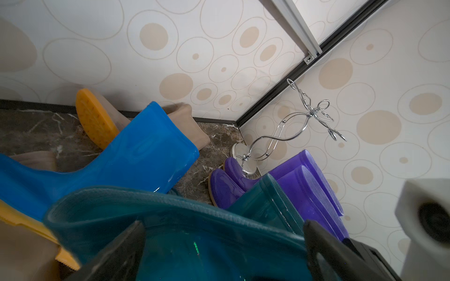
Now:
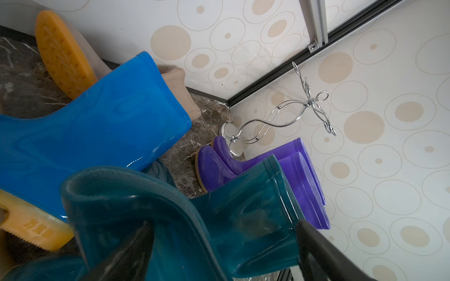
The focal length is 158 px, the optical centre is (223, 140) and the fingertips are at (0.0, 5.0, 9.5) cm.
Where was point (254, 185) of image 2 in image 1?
[255, 204]
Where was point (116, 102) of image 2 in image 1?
[135, 146]
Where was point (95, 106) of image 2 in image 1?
[118, 152]
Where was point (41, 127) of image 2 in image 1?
[81, 177]
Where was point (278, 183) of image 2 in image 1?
[276, 202]
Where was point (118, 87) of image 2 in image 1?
[134, 134]
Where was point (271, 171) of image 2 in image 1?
[267, 191]
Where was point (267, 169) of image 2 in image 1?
[263, 189]
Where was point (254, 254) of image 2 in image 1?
[265, 267]
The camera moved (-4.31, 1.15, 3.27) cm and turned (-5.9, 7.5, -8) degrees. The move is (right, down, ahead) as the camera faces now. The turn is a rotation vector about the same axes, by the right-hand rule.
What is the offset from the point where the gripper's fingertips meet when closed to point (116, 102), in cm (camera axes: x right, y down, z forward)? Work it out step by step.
Same point in image 1: (135, 146)
Lens distortion: small, but non-square pixels can throw off triangulation
Depth ~ 25.0 cm
Right of the camera ~ -16.9 cm
Down from the camera ~ -5.7 cm
From the fingertips = (right, down, depth) - fingertips = (-16.9, -5.7, 25.0) - (0.0, 5.0, 9.5) = (-16.9, -10.7, 15.5) cm
Between the fingers? no
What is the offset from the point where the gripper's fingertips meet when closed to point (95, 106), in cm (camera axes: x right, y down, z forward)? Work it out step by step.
Same point in image 1: (118, 152)
Lens distortion: small, but non-square pixels can throw off triangulation
Depth ~ 23.1 cm
Right of the camera ~ -18.7 cm
Down from the camera ~ -4.7 cm
From the fingertips = (right, down, depth) - fingertips = (-18.7, -4.7, 23.1) - (0.0, 5.0, 9.5) = (-18.7, -9.7, 13.6) cm
Between the fingers? no
